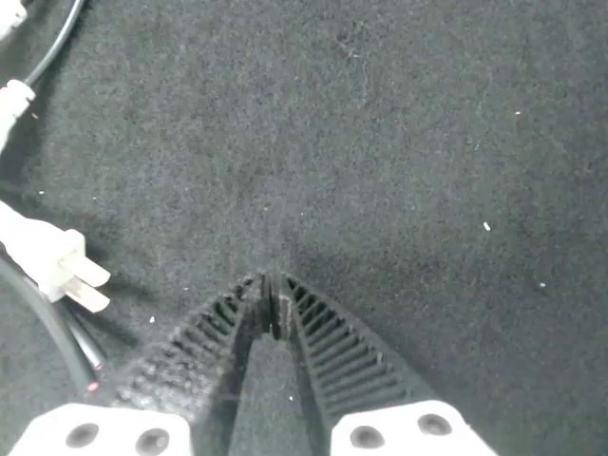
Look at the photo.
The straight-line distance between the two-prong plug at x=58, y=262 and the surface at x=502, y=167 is 137 mm.
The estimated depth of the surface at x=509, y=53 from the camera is 129 mm.
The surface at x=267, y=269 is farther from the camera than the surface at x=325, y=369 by 42 mm.
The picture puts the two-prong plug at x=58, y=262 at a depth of 133 mm.
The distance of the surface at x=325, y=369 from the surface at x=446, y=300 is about 53 mm.
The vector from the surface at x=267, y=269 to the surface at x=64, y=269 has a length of 63 mm.
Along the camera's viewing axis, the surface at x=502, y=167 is 127 mm out.
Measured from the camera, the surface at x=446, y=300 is 127 mm away.
